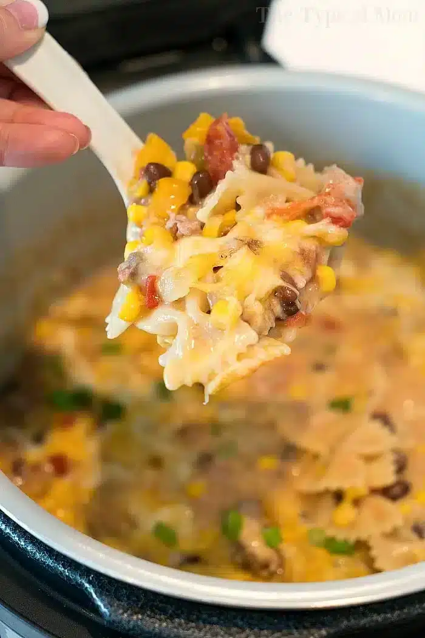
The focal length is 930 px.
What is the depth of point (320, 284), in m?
0.331
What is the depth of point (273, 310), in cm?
31.6
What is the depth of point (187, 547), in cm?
38.3
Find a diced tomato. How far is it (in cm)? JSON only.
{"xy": [325, 205], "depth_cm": 33.7}
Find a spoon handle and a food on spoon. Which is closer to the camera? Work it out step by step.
Spoon handle: pixel (79, 103), depth ≈ 35.8 cm
Food on spoon: pixel (227, 250), depth ≈ 31.7 cm
Depths: 31.7 < 35.8
Closer to the camera: food on spoon
